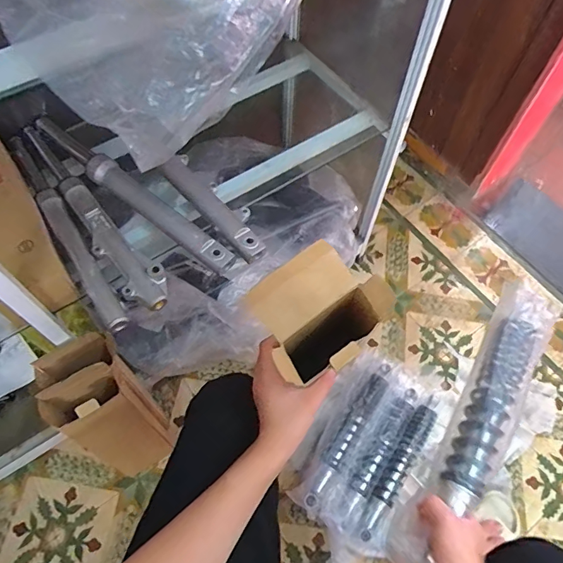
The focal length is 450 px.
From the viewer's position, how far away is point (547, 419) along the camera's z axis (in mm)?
1086

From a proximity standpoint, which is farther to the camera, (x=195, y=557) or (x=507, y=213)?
(x=507, y=213)

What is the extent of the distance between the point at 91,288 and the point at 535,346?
0.628 m

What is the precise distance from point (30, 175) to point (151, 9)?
19.16 inches

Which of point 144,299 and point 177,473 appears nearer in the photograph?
point 177,473

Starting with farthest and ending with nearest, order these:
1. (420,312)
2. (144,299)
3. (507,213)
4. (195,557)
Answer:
(507,213) > (420,312) > (144,299) > (195,557)

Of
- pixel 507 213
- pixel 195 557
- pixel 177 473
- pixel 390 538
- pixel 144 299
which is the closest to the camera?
pixel 195 557

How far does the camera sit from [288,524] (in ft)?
3.206

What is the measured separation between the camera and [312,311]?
491mm

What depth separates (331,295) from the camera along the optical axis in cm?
48.9

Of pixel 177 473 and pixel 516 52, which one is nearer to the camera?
pixel 177 473

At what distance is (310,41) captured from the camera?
1.038 metres

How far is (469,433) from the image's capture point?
1.792 feet

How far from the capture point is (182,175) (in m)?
1.040

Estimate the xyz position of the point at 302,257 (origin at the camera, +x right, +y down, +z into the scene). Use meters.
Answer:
(0.022, -0.026, 0.477)

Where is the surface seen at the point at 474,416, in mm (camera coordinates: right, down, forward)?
(242, 169, 563)

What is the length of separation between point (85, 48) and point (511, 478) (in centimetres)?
114.6

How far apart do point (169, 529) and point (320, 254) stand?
327 millimetres

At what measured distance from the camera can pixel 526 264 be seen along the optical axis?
128.8 centimetres

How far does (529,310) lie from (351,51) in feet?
2.511

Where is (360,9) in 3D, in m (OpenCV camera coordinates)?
(0.177, -0.609, 1.004)

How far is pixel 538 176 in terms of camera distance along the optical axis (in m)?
1.514

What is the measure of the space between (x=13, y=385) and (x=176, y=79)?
86.6 centimetres
